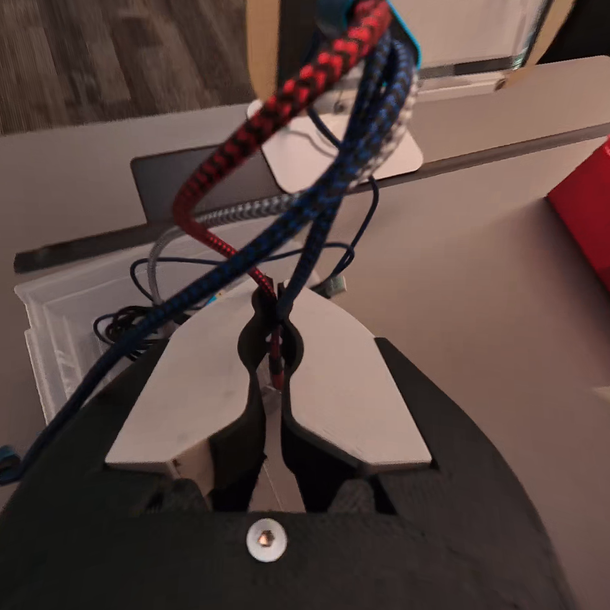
Estimate the true distance between the surface at column 26, row 252 and the surface at column 428, row 470. Measure in meters. 0.417 metres
depth of the surface at column 608, row 483
Measure in meters. 0.394 metres
Can you tell how far the surface at column 26, row 252 is from the camera, in meters? 0.326 metres
